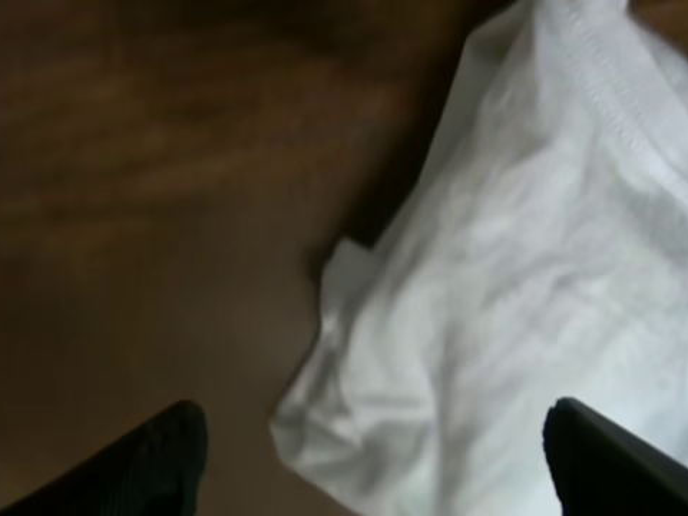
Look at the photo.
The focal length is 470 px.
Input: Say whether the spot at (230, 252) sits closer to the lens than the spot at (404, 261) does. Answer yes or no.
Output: no
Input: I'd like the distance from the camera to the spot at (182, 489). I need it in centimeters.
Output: 8.7 cm
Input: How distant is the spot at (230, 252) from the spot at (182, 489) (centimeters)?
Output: 12.9 cm
